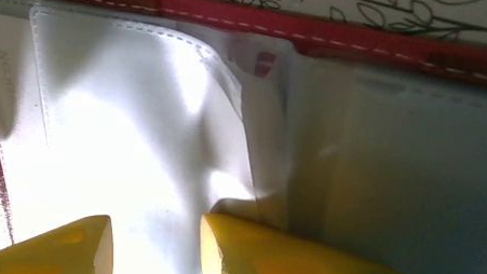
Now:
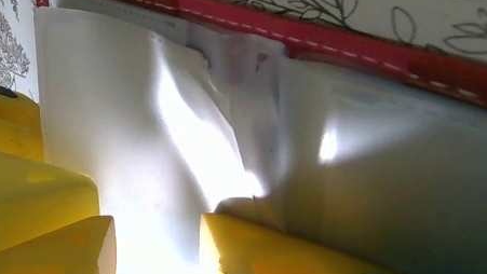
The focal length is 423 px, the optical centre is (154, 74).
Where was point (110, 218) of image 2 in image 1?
moved
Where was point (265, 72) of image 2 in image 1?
moved
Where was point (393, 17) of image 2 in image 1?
out of view
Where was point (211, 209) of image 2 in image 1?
moved
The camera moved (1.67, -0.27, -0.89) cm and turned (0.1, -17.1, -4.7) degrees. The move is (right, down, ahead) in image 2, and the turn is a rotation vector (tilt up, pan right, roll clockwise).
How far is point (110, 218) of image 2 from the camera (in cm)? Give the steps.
Same point in image 1: it moved, so can't triangulate
Estimated depth ≈ 8.7 cm
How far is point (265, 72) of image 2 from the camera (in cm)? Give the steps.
Same point in image 1: it moved, so can't triangulate
Estimated depth ≈ 7.3 cm
